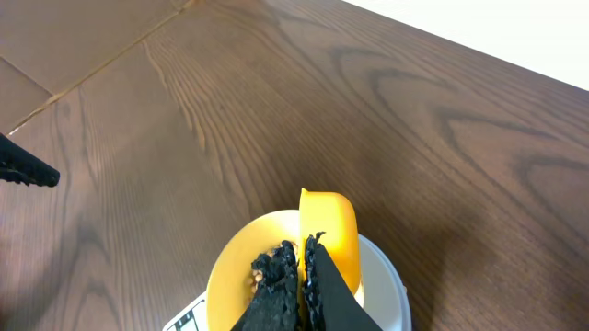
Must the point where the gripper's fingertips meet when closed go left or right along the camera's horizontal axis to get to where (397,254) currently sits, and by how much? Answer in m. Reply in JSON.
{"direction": "right", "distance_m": 0.096}

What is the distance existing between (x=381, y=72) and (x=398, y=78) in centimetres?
2.8

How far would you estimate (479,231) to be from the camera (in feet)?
0.845

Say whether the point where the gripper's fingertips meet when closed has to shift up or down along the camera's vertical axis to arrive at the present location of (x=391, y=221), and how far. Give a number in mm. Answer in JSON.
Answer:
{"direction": "down", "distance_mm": 21}

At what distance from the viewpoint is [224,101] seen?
49.3 centimetres

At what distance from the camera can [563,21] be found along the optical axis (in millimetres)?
272

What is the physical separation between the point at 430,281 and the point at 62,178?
0.613 m

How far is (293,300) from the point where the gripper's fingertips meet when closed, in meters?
0.029

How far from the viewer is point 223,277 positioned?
23.8cm

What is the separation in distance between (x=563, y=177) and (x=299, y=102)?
300mm

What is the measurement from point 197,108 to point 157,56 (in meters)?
0.268

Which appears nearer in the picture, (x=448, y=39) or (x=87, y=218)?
(x=448, y=39)

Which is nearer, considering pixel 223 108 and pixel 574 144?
pixel 574 144

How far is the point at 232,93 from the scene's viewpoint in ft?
1.629

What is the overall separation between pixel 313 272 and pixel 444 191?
0.255m

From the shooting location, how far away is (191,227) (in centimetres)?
37.2

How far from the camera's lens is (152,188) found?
438 mm

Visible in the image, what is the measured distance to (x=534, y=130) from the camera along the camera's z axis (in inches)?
11.34

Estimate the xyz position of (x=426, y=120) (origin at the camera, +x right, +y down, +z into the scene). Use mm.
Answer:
(153, -49, 337)

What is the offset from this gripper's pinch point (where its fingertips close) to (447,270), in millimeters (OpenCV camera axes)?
(132, 55, 155)

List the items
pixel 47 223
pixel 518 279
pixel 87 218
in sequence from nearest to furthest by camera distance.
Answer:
pixel 518 279, pixel 87 218, pixel 47 223

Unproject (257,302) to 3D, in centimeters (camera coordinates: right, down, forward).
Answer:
(-0.8, 3.1, 6.6)

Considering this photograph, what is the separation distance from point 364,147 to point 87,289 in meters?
0.390

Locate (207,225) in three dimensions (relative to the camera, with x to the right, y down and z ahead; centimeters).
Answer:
(-10.3, 7.6, 36.4)

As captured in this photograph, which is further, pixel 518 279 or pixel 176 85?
pixel 176 85

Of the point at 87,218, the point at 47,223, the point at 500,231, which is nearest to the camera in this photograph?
the point at 500,231

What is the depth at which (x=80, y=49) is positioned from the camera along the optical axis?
2.338ft
